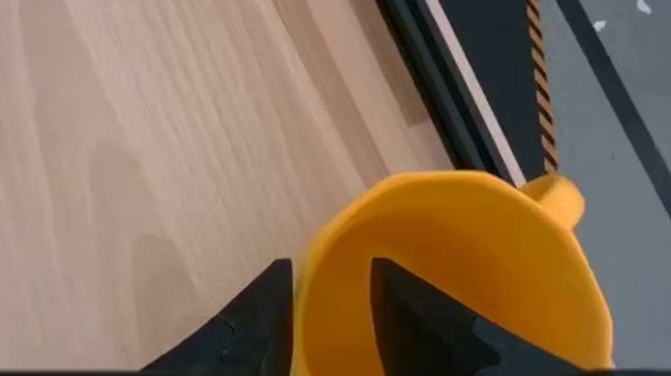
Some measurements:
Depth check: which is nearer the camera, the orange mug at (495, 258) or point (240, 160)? orange mug at (495, 258)
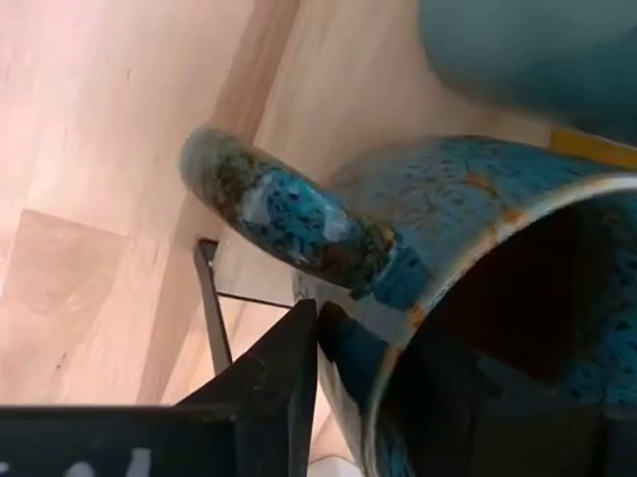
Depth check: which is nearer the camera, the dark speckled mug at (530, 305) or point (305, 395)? point (305, 395)
